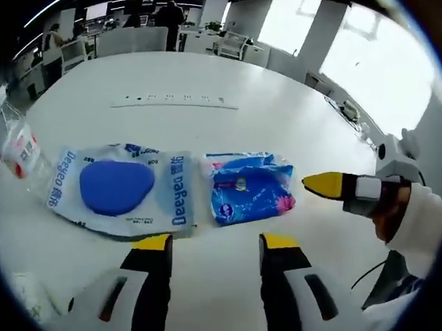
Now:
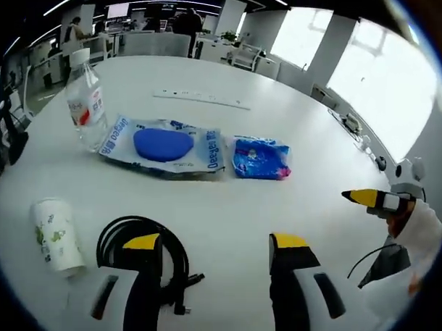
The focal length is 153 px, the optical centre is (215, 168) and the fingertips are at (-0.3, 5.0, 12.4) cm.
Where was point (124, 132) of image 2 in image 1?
[71, 171]
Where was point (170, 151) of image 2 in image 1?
[123, 197]
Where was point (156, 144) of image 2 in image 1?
[105, 188]
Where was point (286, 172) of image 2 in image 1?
[289, 202]
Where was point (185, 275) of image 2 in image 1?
out of view
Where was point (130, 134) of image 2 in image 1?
[76, 174]
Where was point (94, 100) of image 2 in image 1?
[19, 149]
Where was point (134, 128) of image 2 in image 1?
[81, 163]
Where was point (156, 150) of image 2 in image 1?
[105, 198]
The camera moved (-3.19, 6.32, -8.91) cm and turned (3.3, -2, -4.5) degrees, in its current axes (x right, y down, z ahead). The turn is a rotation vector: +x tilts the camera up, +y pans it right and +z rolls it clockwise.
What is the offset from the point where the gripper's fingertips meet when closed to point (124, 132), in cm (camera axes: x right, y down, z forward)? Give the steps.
Same point in image 1: (71, 171)
Lens distortion: too large to triangulate
Estimated depth: about 24.1 cm
Right of the camera: about -16.8 cm
Down from the camera: about -6.7 cm
From the fingertips = (right, down, depth) - fingertips = (-16.8, -6.7, 24.1) - (-0.3, 5.0, 12.4) = (-16.5, -11.7, 11.7) cm
Between the fingers? no
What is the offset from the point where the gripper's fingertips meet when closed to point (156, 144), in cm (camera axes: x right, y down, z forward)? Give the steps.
Same point in image 1: (105, 188)
Lens distortion: too large to triangulate
Estimated depth: about 24.0 cm
Right of the camera: about -10.0 cm
Down from the camera: about -4.0 cm
From the fingertips = (right, down, depth) - fingertips = (-10.0, -4.0, 24.0) - (-0.3, 5.0, 12.4) = (-9.7, -9.0, 11.6) cm
Between the fingers? no
